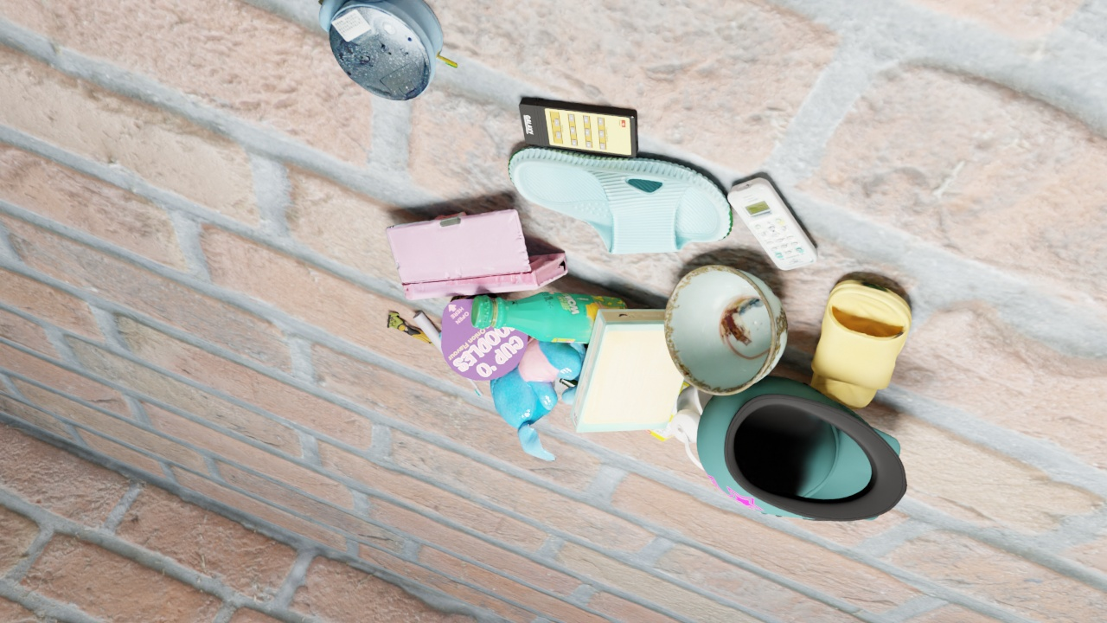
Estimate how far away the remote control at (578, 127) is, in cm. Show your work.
Opposite edges: (521, 120), (638, 134)
True size parallel to the image plane ≈ 13.1 cm
Size in pixels = √((638 - 521)² + (134 - 120)²) = 118 px
Focal length ≈ 790 px
Distance from the camera = focal length × true size / size in pixels = 790 × 13.1 / 118 = 87.7 cm
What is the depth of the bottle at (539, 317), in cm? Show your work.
Opposite edges: (473, 299), (624, 308)
True size parallel to the image plane ≈ 20.6 cm
Size in pixels = √((624 - 473)² + (308 - 299)²) = 151 px
Distance from the camera = focal length × true size / size in pixels = 790 × 20.6 / 151 = 107.8 cm
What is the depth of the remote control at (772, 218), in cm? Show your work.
Opposite edges: (742, 182), (803, 266)
True size parallel to the image plane ≈ 11.8 cm
Size in pixels = √((803 - 742)² + (266 - 182)²) = 104 px
Distance from the camera = focal length × true size / size in pixels = 790 × 11.8 / 104 = 89.6 cm
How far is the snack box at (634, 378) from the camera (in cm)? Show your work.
Opposite edges: (627, 308), (627, 431)
True size parallel to the image plane ≈ 17.0 cm
Size in pixels = 431 - 308 = 123 px
Distance from the camera = focal length × true size / size in pixels = 790 × 17.0 / 123 = 109.2 cm
